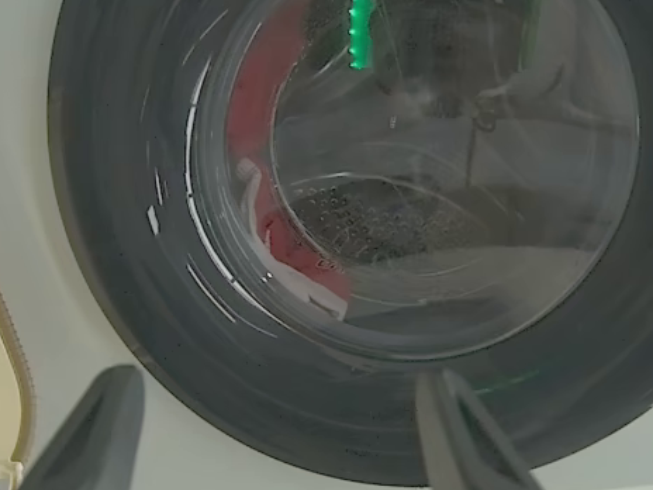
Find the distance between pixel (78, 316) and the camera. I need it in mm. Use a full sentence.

The distance between the lens and pixel (78, 316) is 524 mm.

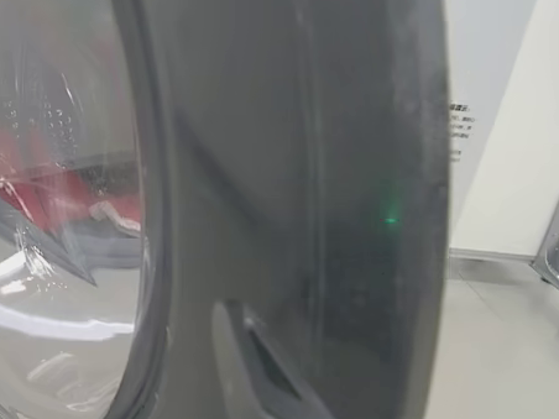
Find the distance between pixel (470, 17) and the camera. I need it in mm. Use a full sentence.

The distance between the lens and pixel (470, 17) is 471 mm.

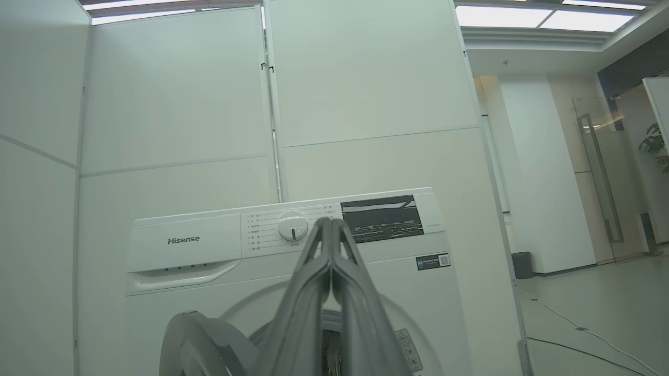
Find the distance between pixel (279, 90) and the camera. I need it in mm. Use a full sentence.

The distance between the lens and pixel (279, 90) is 944 mm.

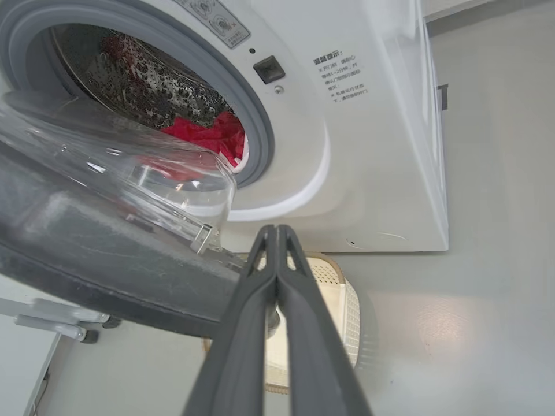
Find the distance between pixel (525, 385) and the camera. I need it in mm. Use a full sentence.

The distance between the lens and pixel (525, 385) is 365 mm.

